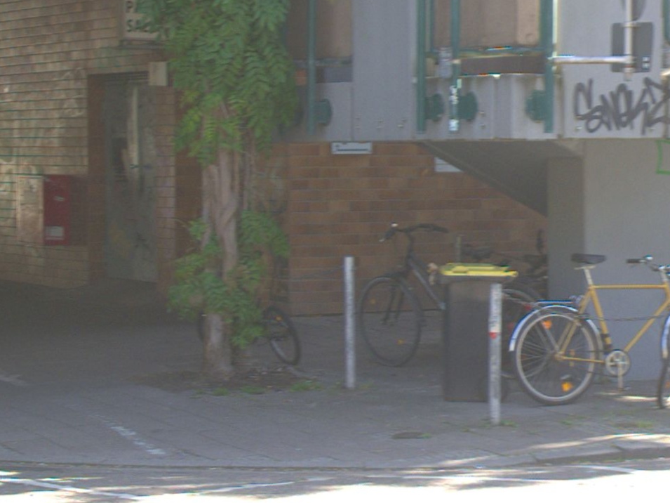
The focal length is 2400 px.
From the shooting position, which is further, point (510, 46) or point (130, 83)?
point (130, 83)

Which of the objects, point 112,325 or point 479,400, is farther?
point 112,325

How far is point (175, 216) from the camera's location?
80.5ft

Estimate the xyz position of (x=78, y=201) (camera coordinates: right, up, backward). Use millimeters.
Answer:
(-2730, 530, -25794)

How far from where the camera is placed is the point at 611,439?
586 inches

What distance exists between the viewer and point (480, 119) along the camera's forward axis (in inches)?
621

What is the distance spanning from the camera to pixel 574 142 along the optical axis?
15529mm

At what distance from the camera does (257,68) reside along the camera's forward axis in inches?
673

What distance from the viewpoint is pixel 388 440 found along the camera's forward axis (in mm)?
15049

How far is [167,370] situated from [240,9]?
116 inches

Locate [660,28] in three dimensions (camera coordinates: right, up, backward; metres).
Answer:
(2.12, 1.44, -15.54)

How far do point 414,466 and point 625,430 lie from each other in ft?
5.96

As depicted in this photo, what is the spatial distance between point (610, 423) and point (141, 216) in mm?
10579

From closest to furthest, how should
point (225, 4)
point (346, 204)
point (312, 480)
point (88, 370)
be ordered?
point (312, 480) < point (225, 4) < point (88, 370) < point (346, 204)

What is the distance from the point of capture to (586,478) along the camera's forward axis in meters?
13.2

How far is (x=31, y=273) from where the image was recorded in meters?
27.6

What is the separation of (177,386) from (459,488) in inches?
196

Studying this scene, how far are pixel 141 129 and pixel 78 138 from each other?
4.27 ft

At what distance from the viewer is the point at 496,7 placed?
15.8 m

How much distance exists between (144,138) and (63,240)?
1.57 meters

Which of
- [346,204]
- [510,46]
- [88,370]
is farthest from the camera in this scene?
[346,204]

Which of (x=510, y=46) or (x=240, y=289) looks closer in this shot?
(x=510, y=46)

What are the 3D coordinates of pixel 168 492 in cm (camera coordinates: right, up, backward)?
(-89, -127, -1289)
